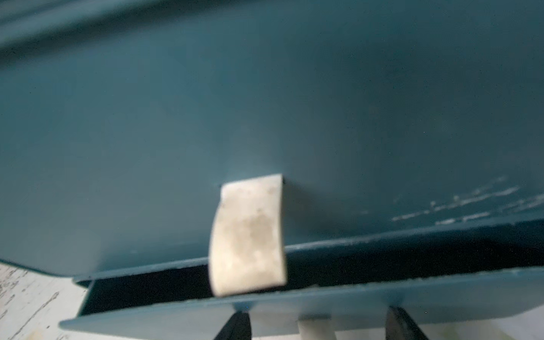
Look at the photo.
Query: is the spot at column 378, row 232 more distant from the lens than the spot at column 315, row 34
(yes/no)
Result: yes
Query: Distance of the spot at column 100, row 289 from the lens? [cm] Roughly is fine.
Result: about 12 cm
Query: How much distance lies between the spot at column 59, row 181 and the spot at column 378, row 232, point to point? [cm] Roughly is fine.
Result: about 8 cm
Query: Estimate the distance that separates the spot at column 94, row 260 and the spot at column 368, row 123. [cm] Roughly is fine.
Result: about 10 cm
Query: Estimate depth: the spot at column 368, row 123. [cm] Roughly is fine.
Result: about 5 cm
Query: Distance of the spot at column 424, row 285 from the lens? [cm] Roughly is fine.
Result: about 7 cm
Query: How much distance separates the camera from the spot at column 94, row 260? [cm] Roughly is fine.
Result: about 10 cm
